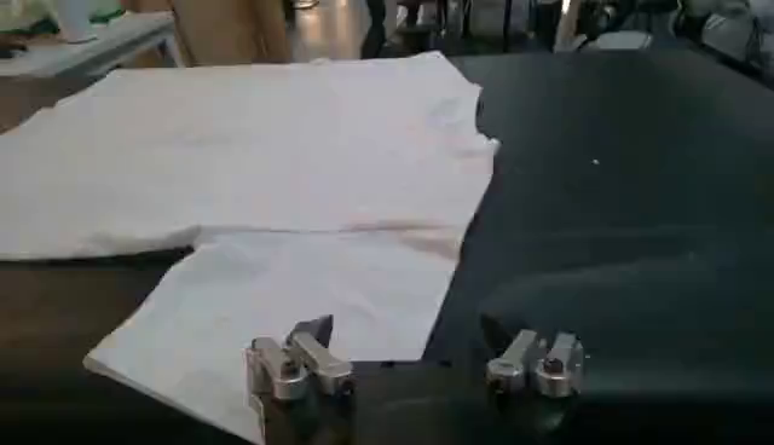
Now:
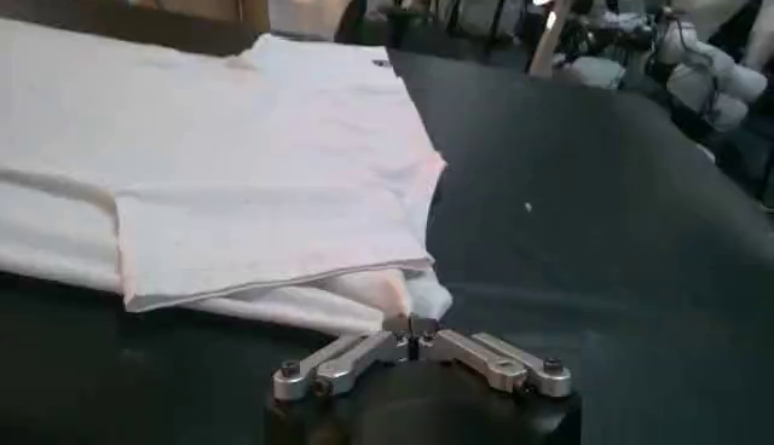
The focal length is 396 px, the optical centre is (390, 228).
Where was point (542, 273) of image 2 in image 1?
[616, 216]
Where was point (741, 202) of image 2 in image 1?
out of view
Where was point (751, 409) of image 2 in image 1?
out of view
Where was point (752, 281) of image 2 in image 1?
out of view
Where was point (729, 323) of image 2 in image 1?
out of view
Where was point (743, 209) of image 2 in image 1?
out of view
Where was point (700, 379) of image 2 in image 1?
out of view
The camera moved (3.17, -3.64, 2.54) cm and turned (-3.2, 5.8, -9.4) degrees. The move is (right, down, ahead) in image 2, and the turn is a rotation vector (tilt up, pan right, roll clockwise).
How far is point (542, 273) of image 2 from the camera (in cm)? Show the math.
Same point in image 1: (616, 216)
Lens distortion: small
Corrected for the turn = (616, 216) rotated by (3.2, -5.8, 9.4) degrees = (567, 227)
Disparity in y = 227 − 273 = -46 px
Pixels from centre = 227 − 228 = -1 px
Depth = (focal length × move down − pixels from centre × move ahead) ÷ disparity = (396 × (-3.64) − (-1) × 2.54) ÷ (-46) = (-1441.44 − (-2.54)) ÷ (-46) = -1438.9 ÷ (-46) = 31.3 cm
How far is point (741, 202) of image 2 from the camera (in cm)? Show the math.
Same point in image 1: out of view, so can't triangulate
Depth ≈ 44.1 cm
